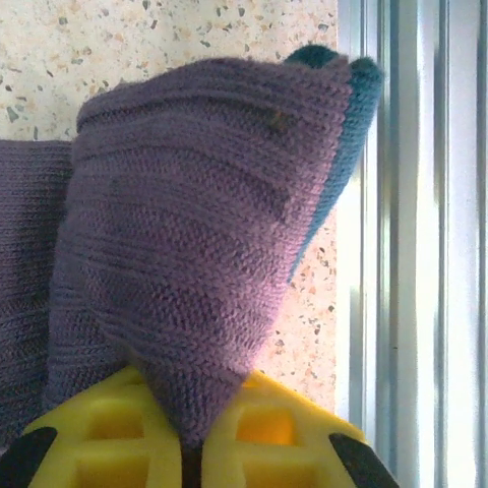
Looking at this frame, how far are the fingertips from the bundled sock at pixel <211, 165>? 2.2 inches
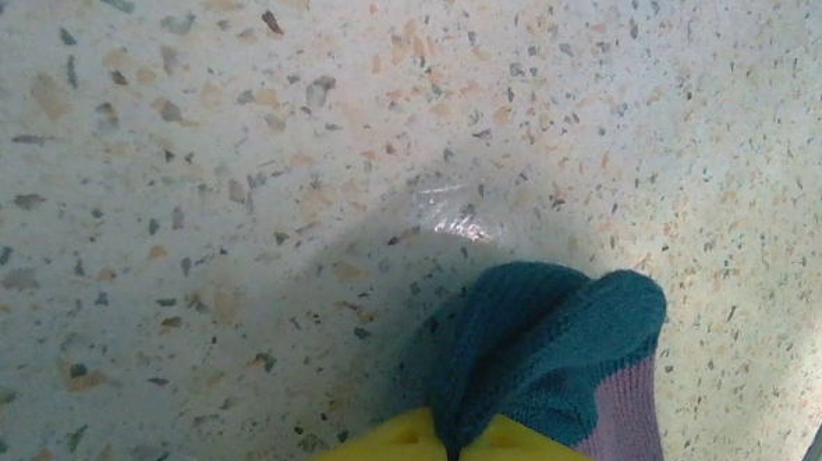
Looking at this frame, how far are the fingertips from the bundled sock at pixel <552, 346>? 0.9 inches
